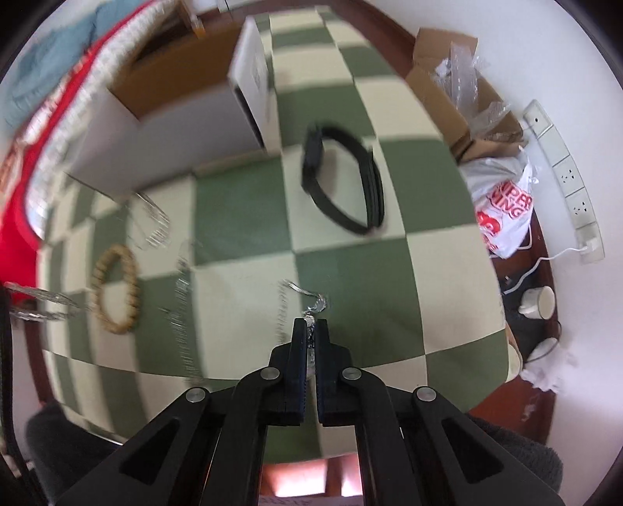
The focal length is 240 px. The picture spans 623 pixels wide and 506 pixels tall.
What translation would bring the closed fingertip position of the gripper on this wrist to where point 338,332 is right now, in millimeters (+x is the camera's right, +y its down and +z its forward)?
(17, 6, 16)

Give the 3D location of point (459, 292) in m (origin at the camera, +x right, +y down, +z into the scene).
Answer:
(0.103, 0.019, 0.141)

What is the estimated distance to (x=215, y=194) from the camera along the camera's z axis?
17.1 cm

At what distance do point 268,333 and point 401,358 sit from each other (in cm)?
8.8

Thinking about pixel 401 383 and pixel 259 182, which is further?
pixel 259 182

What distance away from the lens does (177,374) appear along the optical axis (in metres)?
0.151

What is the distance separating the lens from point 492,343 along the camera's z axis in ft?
0.433

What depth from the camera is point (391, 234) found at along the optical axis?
15.2cm

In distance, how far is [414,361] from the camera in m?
0.137

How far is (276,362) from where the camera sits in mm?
81

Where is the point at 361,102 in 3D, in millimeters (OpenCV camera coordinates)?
(46, -142, 173)

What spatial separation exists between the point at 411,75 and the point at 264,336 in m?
0.778

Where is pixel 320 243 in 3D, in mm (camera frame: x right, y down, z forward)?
(7, -13, 156)

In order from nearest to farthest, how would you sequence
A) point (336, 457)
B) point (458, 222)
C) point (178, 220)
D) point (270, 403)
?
1. point (270, 403)
2. point (336, 457)
3. point (458, 222)
4. point (178, 220)

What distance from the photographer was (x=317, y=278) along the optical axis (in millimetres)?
152

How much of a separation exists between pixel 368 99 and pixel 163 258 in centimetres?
22.2

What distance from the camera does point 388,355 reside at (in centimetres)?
14.0

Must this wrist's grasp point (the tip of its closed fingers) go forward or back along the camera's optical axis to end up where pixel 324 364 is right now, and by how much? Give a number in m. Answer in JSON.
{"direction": "back", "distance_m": 0.049}

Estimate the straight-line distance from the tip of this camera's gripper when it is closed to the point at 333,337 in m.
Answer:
0.023

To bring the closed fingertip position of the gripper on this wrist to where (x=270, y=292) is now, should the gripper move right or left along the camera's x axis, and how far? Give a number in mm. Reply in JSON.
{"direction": "left", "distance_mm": 26}

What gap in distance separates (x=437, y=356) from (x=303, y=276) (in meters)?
0.106

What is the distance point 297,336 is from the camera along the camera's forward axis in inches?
3.79

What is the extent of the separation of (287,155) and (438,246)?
12.9cm

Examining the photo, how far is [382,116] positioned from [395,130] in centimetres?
1.8

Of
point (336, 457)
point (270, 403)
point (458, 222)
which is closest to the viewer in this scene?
point (270, 403)

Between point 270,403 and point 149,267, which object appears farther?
point 149,267
